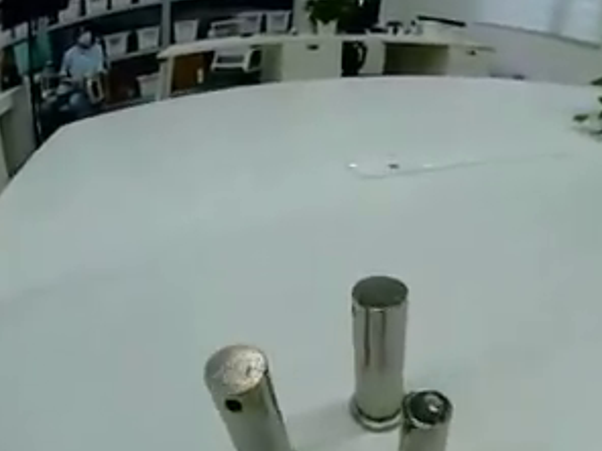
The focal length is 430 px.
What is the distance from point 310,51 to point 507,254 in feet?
8.884

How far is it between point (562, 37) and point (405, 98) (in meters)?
2.893

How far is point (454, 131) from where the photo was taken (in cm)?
56.0

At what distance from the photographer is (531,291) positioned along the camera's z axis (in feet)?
0.773

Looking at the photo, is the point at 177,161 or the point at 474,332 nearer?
the point at 474,332

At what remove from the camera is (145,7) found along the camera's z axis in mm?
4228

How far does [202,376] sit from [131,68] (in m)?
5.088

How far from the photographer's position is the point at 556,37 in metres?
2.752

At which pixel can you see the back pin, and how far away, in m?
(379, 352), 0.147 m

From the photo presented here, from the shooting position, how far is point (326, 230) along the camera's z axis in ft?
1.052

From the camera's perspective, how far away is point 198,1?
4.361 metres

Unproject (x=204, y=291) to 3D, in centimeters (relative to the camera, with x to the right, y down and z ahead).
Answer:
(-6.2, 3.8, 26.4)

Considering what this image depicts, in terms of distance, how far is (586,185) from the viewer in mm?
391

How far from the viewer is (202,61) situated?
4.501 metres

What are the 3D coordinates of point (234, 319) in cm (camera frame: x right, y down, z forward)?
(-3.9, 5.1, 23.8)

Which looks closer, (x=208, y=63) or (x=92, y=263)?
(x=92, y=263)

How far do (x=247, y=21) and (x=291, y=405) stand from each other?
509.8cm
